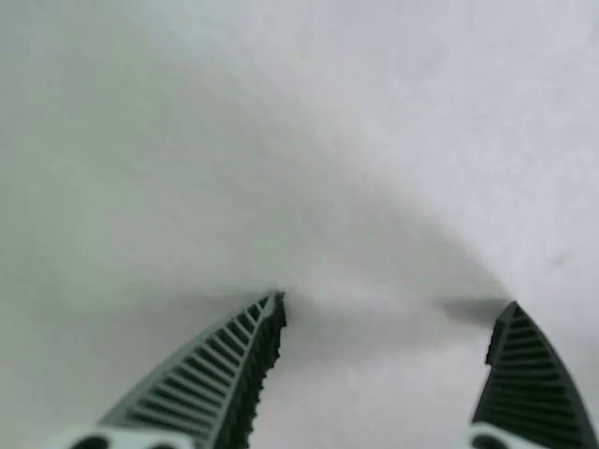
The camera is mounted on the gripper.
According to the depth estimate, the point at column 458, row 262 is 12.3 cm from the camera.
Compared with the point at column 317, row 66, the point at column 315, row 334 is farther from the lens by 3.0 cm.
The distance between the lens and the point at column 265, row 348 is 11.1 cm.
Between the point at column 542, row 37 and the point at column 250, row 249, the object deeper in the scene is the point at column 250, row 249.
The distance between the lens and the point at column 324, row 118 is 10.8 cm.
